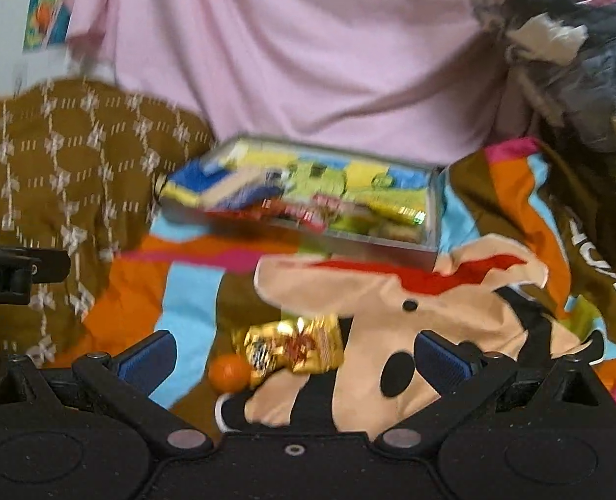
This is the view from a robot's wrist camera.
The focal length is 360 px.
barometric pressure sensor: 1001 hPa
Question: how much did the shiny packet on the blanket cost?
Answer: can't tell from the photo

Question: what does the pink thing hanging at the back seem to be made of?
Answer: it looks like it's made of soft fabric.

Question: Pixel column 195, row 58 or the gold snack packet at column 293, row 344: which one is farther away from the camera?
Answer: pixel column 195, row 58

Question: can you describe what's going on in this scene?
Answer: the gripper is facing a colorful blanket with a big cartoon animal on it, where a shiny packet and a small round orange thing are lying. behind them is a shallow tray holding various colorful packets. there's pink fabric hanging at the back and a brown patterned cloth on the left.

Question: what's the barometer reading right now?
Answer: 1001 hPa

